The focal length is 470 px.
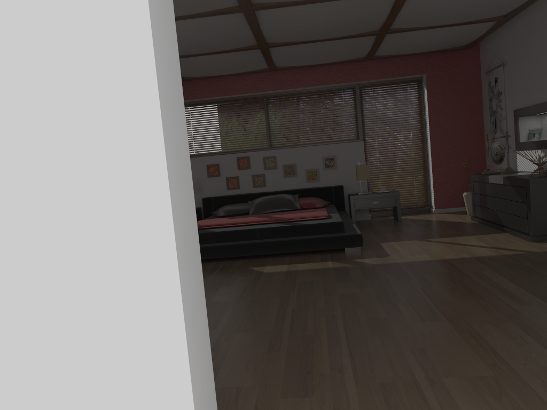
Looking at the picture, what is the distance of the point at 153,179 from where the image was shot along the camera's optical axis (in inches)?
39.9

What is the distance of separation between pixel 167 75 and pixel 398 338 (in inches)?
76.4

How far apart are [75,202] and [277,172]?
20.7ft

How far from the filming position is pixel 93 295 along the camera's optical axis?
3.44ft

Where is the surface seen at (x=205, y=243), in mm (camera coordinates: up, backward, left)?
(-413, -5126, 737)

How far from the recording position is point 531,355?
213 cm

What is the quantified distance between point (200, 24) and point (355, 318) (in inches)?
123

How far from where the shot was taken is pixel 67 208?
1.03 m

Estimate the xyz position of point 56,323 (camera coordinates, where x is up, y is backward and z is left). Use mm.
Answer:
(-266, -1060, 485)

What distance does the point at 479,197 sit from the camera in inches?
233

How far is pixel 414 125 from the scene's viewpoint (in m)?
7.34

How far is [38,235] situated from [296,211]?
509 cm

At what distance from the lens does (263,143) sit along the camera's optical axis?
7.54 m

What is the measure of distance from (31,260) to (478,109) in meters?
7.17

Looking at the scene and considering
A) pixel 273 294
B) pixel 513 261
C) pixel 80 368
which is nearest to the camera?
pixel 80 368

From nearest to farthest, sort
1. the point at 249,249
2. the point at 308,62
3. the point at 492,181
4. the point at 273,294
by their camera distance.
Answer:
the point at 273,294 < the point at 249,249 < the point at 492,181 < the point at 308,62

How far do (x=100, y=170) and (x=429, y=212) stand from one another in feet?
23.1

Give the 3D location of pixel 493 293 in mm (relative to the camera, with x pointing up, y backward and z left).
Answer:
(-577, -3071, -1429)

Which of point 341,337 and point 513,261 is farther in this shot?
point 513,261

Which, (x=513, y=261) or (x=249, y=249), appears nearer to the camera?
(x=513, y=261)

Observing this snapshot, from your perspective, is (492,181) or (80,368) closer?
(80,368)

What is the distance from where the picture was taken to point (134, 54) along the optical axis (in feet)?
3.25

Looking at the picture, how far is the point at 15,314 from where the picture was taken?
1.07 metres
